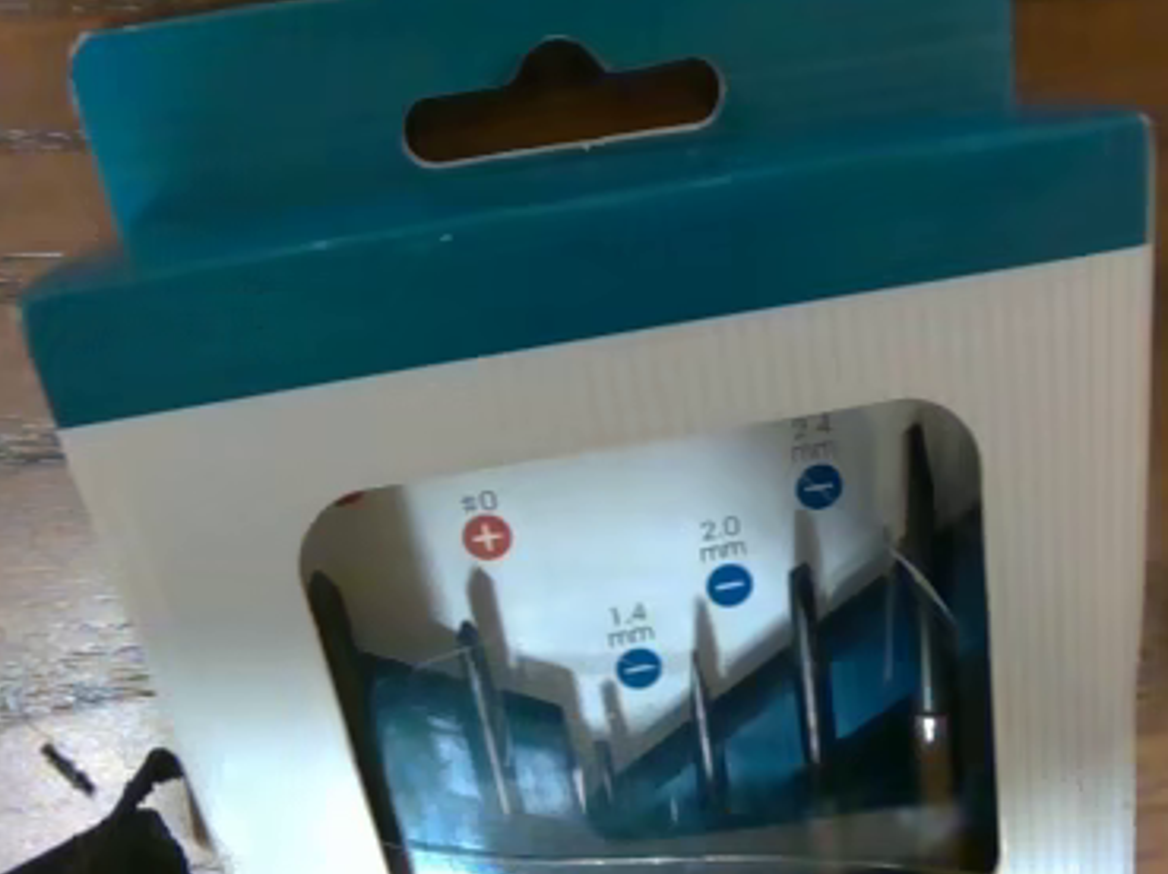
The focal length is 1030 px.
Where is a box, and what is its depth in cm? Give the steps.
Position in the image: (606, 441)
Endpoints: (96, 522), (1144, 522)
Apparent span = 1144 - 96 = 1048 px
Physical span ≈ 7.4 cm
Depth = focal length × physical span / apparent span = 1030 × 7.4 / 1048 = 7.3 cm
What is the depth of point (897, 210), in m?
0.067
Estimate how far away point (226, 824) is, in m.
0.078
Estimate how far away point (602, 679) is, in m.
0.081
